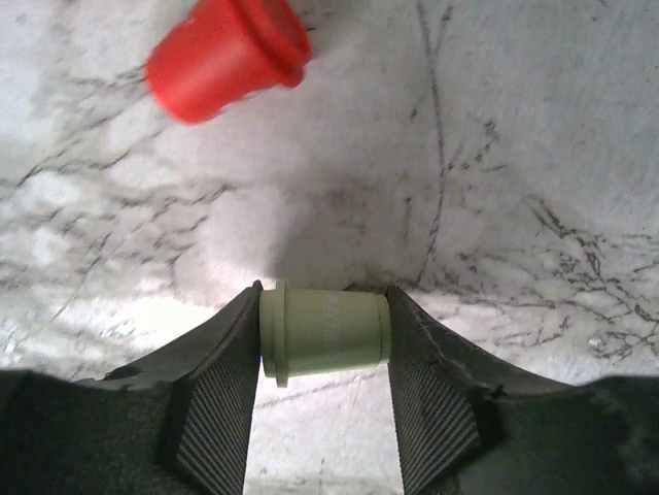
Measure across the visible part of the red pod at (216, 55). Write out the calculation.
Actual size ≈ 4.8 cm
Endpoints: (147, 82), (300, 23)
Size in the image = √((300 − 147)² + (82 − 23)²) = 164 px
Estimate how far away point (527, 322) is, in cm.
15.6
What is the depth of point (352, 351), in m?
0.132
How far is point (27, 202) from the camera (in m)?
0.162
